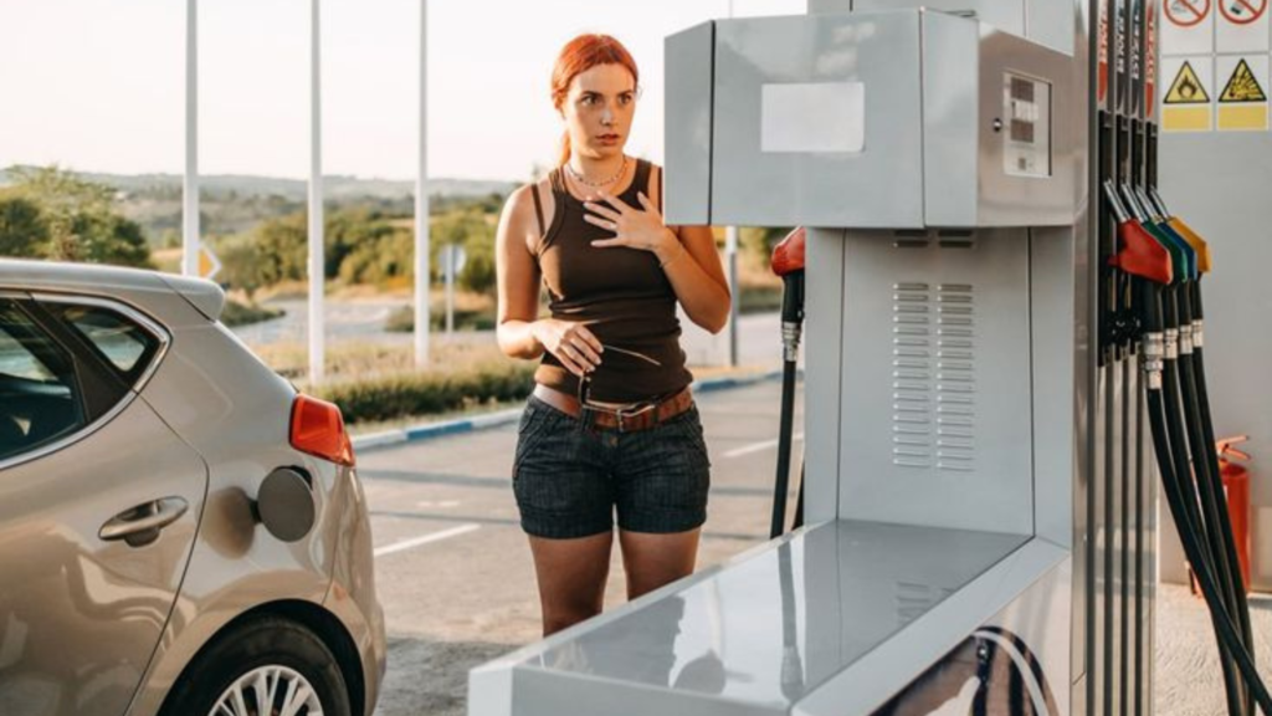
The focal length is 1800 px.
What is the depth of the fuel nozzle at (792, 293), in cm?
349.6
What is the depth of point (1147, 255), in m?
3.404
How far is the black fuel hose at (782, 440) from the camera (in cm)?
356.8
